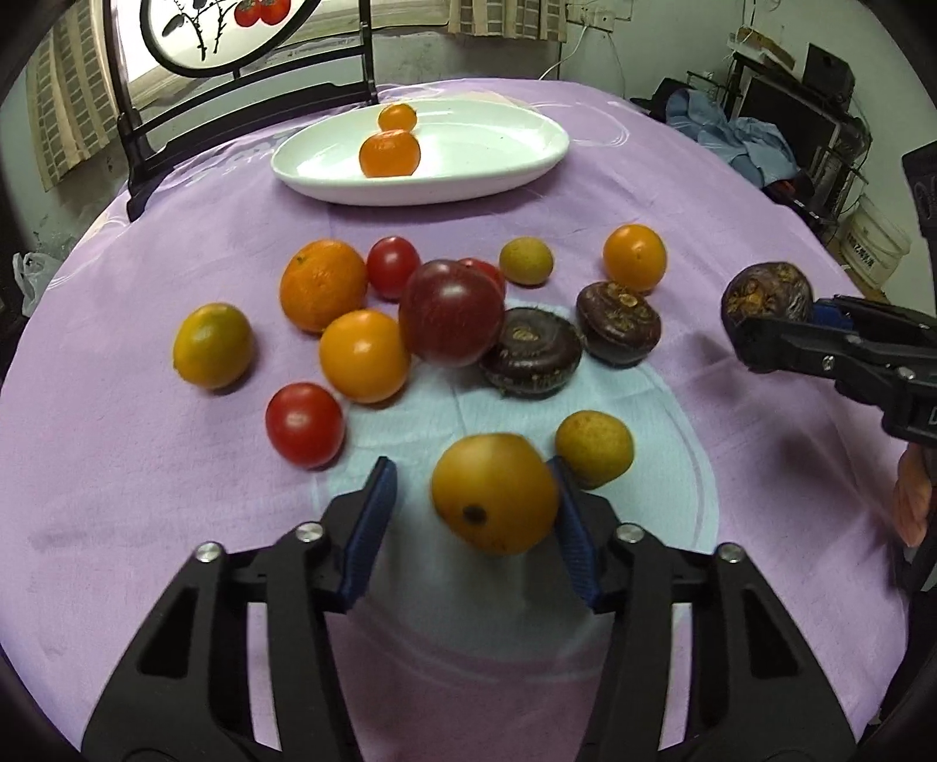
- Scanning this photo from top to bottom, which of the dark red apple or the small yellow-brown fruit at <595, 449> do you reach last? Return JSON.
- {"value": "the small yellow-brown fruit"}
- Which side edge of the image does the dark red apple fail to be nearer to than the small yellow-brown fruit at <595, 449>, right or left? Return JSON.
- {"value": "right"}
- Which way, left or right in the camera's view, would the small yellow-brown fruit at <595, 449> move if kicked on the side turned toward the dark red apple? Return JSON.
- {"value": "right"}
